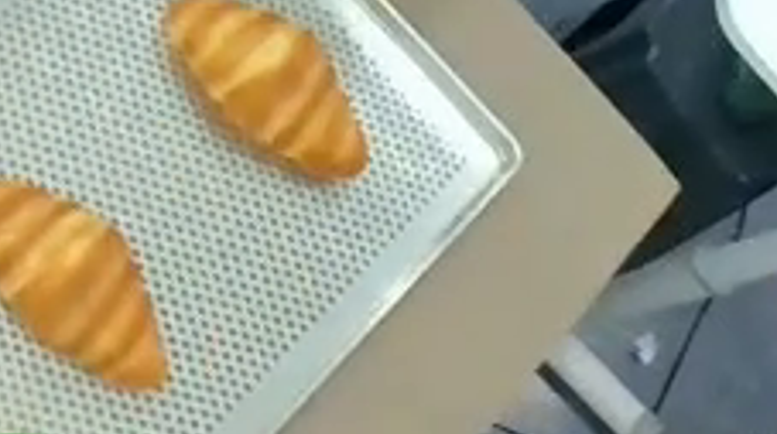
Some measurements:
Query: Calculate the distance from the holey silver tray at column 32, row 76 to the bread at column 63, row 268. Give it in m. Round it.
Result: 0.13 m
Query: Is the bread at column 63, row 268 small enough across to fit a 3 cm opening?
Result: No
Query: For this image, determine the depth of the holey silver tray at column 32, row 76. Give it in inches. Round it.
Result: 27 in
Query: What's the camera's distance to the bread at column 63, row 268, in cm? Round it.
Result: 62 cm
